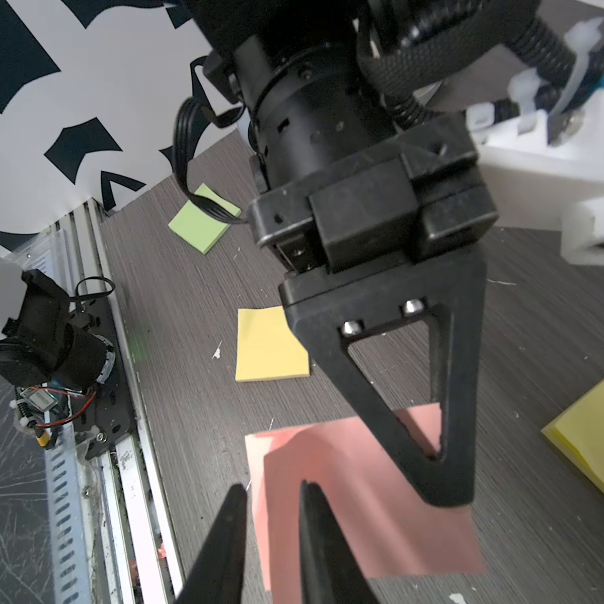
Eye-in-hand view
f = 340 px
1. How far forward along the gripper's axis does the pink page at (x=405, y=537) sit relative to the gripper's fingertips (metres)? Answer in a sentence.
Only counting the approach direction, the pink page at (x=405, y=537) is forward of the fingertip plane by 0.008 metres.
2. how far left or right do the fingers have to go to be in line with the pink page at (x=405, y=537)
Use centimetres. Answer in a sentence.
The sideways correction needed to align the end effector with the pink page at (x=405, y=537) is 4.3 centimetres right.
